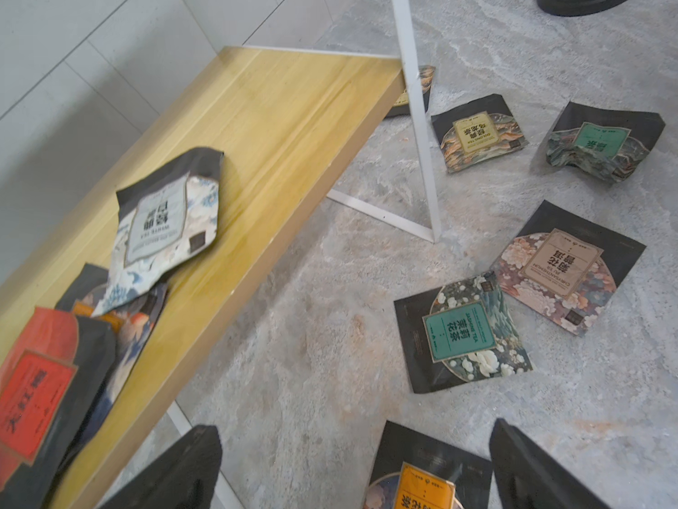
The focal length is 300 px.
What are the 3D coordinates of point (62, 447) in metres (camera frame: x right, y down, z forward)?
(-0.111, 0.073, 0.128)

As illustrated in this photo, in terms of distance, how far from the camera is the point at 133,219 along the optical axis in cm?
18.2

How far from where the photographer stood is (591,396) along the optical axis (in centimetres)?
19.0

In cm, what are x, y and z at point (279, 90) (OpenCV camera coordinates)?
(-3.6, -9.4, 19.3)

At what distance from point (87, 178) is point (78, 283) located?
1.159 ft

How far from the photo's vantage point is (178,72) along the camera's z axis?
47.1 cm

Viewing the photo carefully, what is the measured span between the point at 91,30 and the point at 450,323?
1.719 feet

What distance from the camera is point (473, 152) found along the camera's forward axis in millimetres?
314

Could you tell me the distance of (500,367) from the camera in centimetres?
21.7

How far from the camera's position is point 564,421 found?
7.48 inches

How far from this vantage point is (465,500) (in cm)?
19.2

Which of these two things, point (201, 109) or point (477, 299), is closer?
point (201, 109)

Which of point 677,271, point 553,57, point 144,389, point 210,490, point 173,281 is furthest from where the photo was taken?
point 553,57

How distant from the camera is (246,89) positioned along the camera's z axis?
0.694 feet

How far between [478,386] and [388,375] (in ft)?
0.226

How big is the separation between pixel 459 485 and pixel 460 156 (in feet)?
0.903

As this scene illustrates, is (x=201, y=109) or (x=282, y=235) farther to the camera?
(x=201, y=109)

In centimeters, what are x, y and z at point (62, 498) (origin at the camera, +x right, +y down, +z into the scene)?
(-10.6, 8.8, 12.1)

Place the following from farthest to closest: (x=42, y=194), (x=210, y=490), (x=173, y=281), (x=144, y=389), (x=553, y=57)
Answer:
(x=42, y=194) > (x=553, y=57) > (x=173, y=281) > (x=144, y=389) > (x=210, y=490)

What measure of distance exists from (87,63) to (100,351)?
0.430 meters

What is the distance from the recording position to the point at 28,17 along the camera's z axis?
1.198 ft

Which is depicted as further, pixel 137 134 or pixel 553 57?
pixel 137 134

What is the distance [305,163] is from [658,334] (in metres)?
0.252
